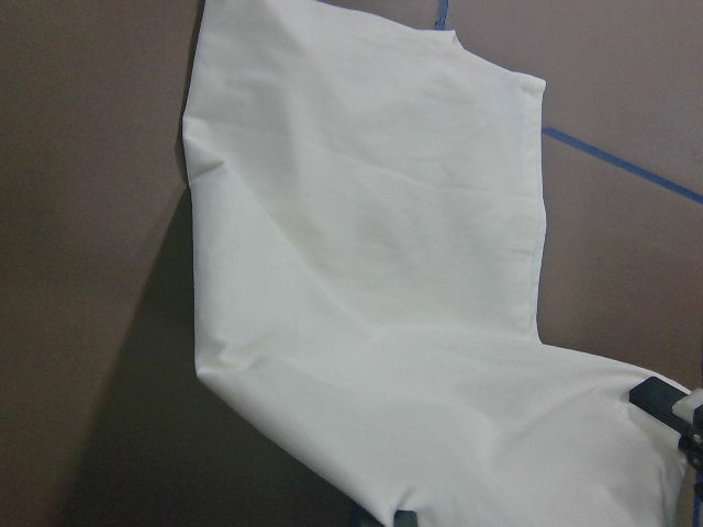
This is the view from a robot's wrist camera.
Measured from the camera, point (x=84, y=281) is 33 centimeters away.
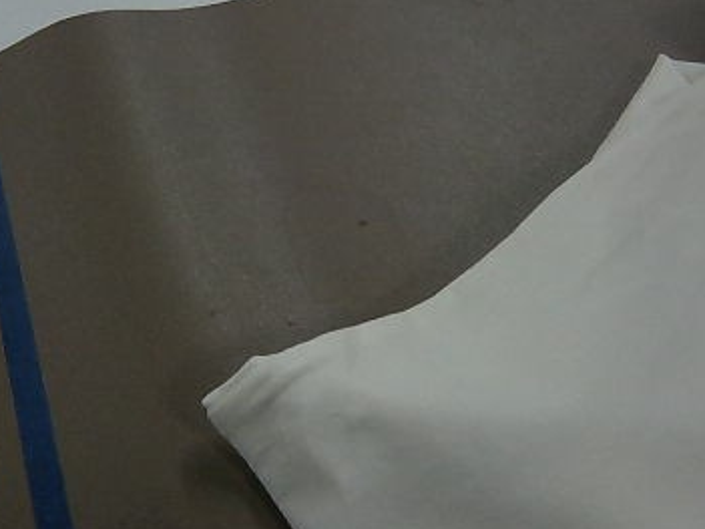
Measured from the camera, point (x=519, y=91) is 36 centimeters away.
